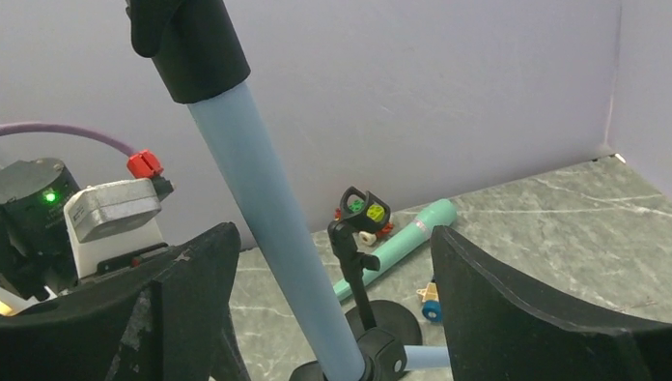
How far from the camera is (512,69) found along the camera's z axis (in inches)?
25.24

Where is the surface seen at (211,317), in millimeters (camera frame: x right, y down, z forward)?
(-36, 37, 123)

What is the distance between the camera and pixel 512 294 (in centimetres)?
8.3

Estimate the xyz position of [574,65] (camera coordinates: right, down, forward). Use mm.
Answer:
(378, -198, 642)

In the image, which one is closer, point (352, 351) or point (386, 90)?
point (352, 351)

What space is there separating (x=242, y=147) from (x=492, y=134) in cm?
65.1

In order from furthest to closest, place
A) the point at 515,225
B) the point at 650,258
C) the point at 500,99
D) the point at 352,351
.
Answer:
the point at 500,99
the point at 515,225
the point at 650,258
the point at 352,351

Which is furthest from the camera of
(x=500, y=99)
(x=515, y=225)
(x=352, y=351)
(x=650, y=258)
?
(x=500, y=99)

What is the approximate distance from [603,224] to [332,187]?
1.376ft

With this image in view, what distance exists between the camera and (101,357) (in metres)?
0.071

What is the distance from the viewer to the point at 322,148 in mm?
702

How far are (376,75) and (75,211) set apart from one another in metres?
0.477

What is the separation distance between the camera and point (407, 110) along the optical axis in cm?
67.1

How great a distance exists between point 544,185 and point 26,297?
683 mm

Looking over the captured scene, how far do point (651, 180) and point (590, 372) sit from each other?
0.713m

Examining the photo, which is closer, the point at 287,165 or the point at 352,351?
the point at 352,351

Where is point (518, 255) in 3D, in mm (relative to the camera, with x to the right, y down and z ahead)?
(252, 89, 570)

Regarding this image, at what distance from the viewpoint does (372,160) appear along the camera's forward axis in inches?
28.20

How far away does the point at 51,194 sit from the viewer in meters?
0.299

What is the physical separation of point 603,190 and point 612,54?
0.216m

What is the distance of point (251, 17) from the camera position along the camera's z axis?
23.06 inches

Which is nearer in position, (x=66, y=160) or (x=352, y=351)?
(x=352, y=351)

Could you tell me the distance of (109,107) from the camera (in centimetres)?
64.9
